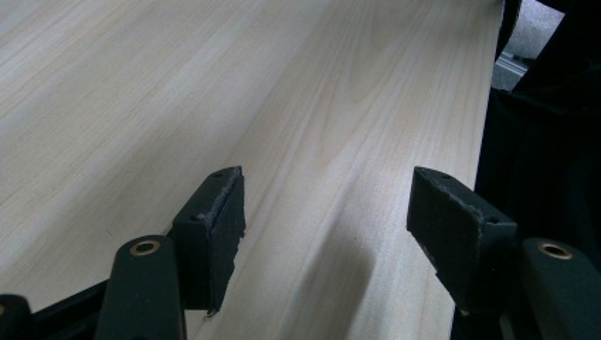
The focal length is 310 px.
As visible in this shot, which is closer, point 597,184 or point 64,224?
point 64,224

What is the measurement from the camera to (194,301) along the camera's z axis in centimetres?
6.9

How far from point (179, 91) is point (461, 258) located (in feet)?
0.411

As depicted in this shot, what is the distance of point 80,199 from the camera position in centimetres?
11.0

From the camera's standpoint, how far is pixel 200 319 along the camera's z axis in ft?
0.329

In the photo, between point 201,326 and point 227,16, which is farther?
point 227,16

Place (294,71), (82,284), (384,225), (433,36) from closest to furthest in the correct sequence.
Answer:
(82,284) → (384,225) → (294,71) → (433,36)

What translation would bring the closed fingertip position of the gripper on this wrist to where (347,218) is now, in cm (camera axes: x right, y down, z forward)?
(0.9, 1.4, 1.3)

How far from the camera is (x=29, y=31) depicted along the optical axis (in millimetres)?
135

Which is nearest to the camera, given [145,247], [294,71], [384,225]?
[145,247]

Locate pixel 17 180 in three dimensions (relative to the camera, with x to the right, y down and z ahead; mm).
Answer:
(-100, 4, 109)

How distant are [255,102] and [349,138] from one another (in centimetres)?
4.6

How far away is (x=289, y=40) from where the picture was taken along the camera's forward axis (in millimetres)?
162

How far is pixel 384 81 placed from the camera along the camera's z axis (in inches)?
6.38

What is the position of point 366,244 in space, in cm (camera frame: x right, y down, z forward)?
(2.7, 3.0, 12.2)

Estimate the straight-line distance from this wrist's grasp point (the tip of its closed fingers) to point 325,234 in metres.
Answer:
0.021

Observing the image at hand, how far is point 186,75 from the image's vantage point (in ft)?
0.461

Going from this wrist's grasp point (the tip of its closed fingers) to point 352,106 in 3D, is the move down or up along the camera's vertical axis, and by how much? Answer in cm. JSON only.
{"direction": "up", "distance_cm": 3.7}

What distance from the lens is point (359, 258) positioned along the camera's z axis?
119 millimetres

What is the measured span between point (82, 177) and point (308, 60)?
113 mm

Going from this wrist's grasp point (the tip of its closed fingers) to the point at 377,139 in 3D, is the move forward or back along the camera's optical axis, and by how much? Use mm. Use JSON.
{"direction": "forward", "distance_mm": 32}

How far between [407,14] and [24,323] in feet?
0.712

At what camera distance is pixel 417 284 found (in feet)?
0.389

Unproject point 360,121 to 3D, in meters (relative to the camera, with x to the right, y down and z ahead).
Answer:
(0.030, -0.023, 0.148)

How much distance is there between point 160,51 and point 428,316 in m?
0.161

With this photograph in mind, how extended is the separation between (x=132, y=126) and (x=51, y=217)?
0.142 feet

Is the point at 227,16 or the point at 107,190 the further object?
the point at 227,16
